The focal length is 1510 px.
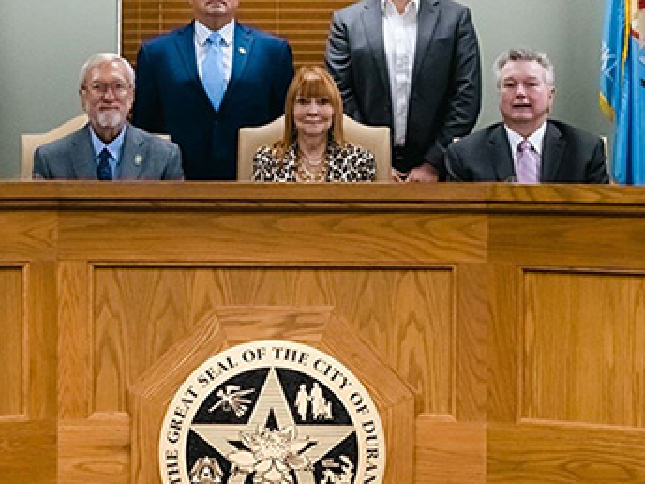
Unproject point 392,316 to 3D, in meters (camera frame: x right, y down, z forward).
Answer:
(0.14, 0.15, 3.12)

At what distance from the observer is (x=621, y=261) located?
3035 millimetres

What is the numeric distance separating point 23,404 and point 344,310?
0.69m

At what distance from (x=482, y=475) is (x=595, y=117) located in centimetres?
344

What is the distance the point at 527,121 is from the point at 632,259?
1.10 meters

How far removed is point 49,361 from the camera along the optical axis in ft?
10.2

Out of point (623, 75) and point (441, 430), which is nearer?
point (441, 430)

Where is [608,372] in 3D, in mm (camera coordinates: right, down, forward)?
(575, 262, 3053)

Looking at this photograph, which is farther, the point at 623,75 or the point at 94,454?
the point at 623,75

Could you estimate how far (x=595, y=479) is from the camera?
3049 millimetres

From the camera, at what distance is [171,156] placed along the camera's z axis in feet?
14.0

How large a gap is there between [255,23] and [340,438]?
3.49 m

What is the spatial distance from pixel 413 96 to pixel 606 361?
6.69 feet

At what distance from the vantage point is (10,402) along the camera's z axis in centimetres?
311

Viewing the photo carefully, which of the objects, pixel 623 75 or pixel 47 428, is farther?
pixel 623 75

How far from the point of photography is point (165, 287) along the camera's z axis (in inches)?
123

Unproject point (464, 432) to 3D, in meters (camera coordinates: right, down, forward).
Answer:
(0.29, 0.39, 3.11)

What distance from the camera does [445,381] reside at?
313cm

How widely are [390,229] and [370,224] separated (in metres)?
0.04

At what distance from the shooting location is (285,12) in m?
6.30

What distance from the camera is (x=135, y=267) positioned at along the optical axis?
10.3 feet
